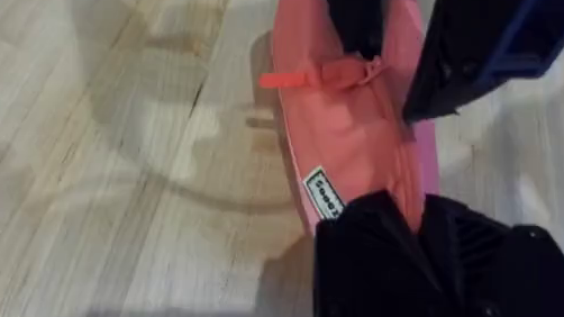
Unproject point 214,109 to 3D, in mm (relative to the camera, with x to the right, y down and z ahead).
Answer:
(-47, -34, 287)

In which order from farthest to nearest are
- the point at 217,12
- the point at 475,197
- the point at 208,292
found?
the point at 217,12, the point at 475,197, the point at 208,292

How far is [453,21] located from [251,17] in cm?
22.8

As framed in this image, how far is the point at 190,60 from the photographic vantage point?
302mm

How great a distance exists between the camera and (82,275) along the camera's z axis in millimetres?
227

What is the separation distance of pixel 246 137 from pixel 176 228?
7.7 centimetres

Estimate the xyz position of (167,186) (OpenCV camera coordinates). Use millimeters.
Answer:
(-70, 17, 257)

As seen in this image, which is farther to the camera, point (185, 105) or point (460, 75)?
point (185, 105)

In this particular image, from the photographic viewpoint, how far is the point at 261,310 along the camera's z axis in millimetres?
233

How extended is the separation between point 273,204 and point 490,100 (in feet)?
0.693

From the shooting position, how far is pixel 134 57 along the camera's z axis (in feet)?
0.964

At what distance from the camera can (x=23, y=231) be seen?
0.232 metres

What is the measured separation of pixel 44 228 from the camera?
9.22 inches

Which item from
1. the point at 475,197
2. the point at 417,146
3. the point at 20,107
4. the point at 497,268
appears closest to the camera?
the point at 497,268

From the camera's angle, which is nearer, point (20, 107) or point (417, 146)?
point (417, 146)

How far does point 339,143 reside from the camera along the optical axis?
21.8 cm

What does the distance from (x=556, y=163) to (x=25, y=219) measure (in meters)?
0.378

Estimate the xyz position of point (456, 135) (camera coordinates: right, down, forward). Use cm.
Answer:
(13.8, -1.8, 31.5)

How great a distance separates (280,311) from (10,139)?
18.9 centimetres

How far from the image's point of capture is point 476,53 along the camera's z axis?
0.122 meters

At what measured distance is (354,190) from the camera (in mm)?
212

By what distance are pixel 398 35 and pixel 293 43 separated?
0.059 m

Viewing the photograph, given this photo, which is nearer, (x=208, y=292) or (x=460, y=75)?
(x=460, y=75)
